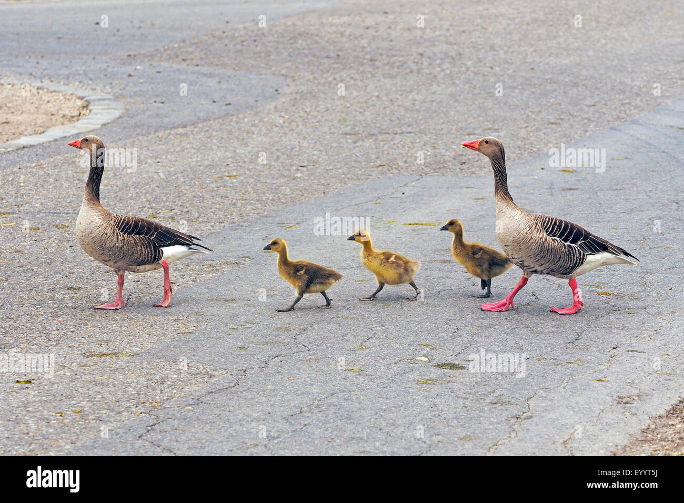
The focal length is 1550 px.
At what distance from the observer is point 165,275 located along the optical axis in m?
14.5

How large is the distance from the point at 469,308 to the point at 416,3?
131 ft

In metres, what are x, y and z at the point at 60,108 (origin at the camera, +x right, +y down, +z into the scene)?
(-5.90, -3.00, 32.44)

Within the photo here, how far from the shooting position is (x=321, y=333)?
13500mm

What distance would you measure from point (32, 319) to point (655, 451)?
6484 mm

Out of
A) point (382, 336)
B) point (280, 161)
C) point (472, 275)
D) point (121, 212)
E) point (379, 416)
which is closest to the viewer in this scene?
point (379, 416)

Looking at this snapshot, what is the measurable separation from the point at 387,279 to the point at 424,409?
4.72 metres

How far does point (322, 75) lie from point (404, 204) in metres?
16.0

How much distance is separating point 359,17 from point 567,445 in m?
40.7

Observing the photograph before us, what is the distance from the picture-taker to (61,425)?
10016 mm

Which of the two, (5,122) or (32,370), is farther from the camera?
(5,122)

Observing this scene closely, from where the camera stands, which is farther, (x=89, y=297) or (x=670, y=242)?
(x=670, y=242)

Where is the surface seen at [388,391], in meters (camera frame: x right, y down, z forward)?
(0.33, 1.00, 11.13)

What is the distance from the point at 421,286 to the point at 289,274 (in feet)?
5.97

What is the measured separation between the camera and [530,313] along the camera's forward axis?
47.5 feet

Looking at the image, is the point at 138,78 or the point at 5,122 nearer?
the point at 5,122

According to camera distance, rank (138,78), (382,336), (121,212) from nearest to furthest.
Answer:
(382,336) < (121,212) < (138,78)

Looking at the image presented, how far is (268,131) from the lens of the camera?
94.9ft

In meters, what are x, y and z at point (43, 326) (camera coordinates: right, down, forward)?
(-2.61, 0.66, 13.55)

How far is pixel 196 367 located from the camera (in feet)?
39.1

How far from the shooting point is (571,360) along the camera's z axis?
1228 centimetres

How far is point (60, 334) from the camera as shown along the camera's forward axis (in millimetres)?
13219
